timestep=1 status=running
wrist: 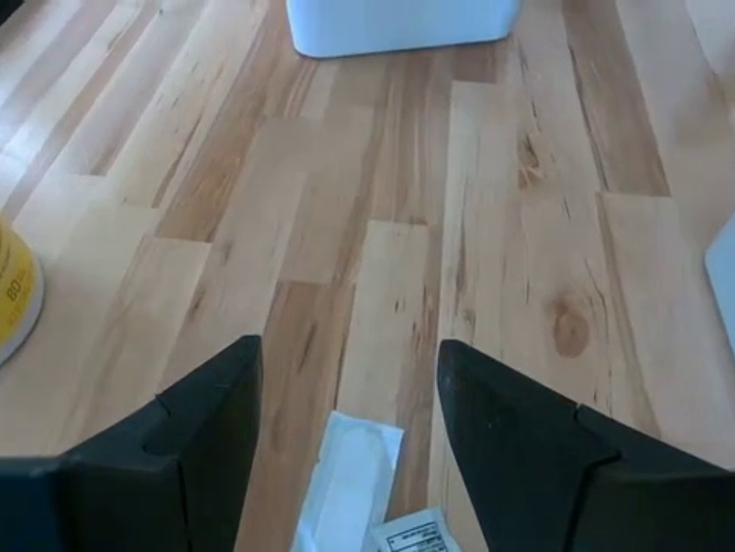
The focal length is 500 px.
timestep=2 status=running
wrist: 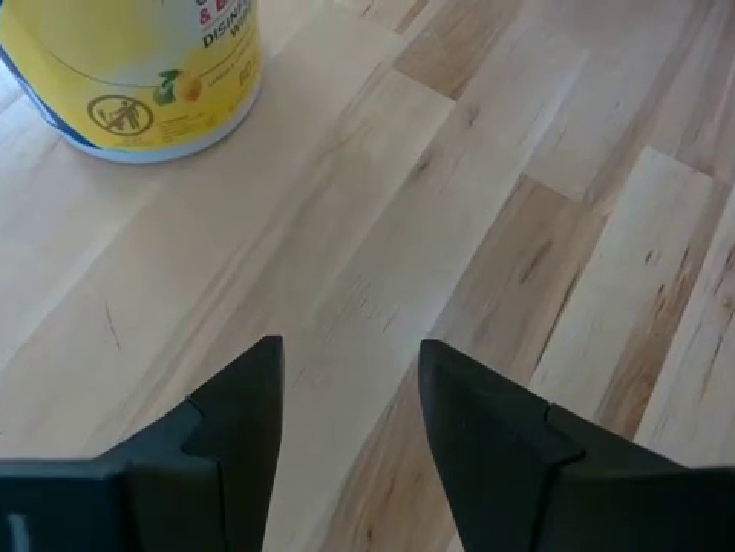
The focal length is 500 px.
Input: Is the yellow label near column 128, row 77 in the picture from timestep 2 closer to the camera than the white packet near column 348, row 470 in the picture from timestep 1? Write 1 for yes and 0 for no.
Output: 1
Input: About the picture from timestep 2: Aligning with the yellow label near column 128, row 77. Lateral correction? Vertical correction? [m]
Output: left by 0.076 and up by 0.063
